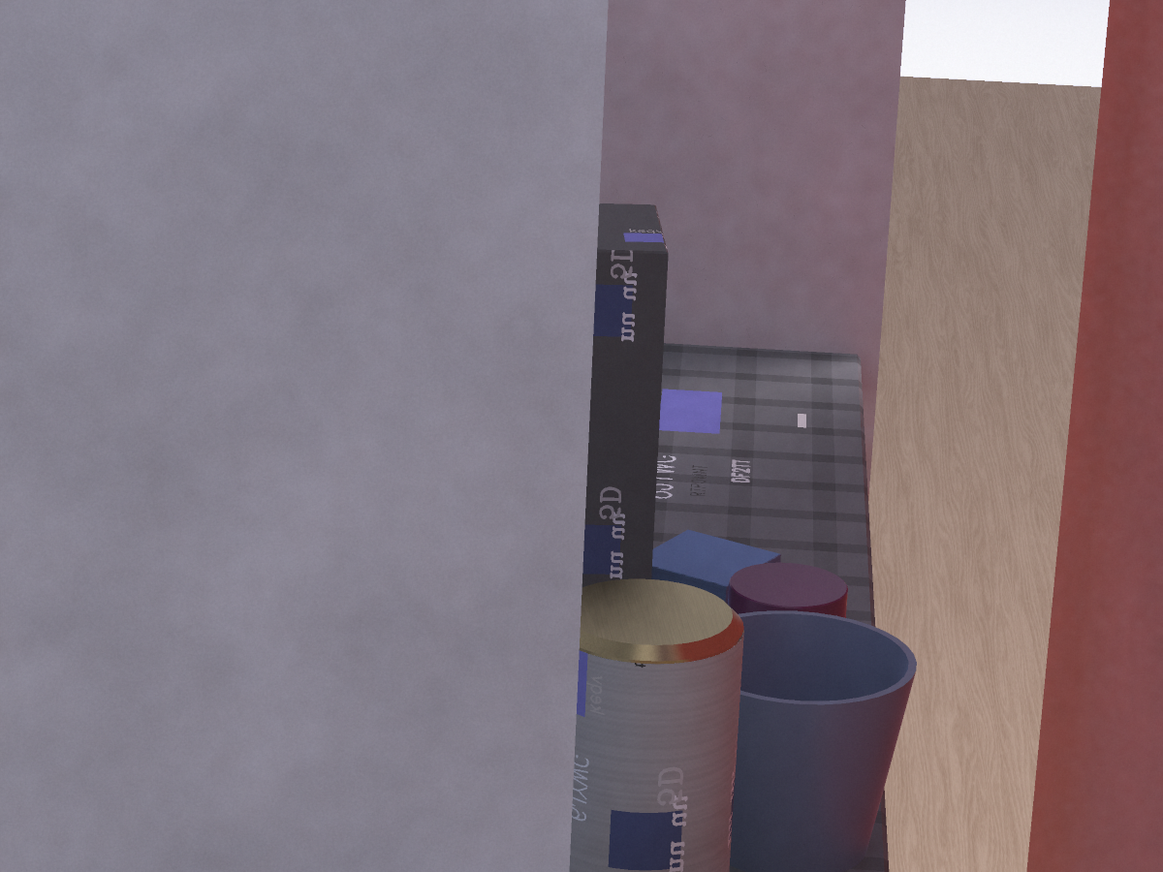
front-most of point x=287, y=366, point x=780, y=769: Point x=287, y=366
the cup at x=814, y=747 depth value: 1.201m
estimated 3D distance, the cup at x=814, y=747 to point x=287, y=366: 0.294m
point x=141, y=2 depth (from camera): 0.956m
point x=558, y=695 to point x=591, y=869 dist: 0.115m
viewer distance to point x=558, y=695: 1.051m
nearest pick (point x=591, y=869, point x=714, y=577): Point x=591, y=869
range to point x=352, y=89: 0.975m
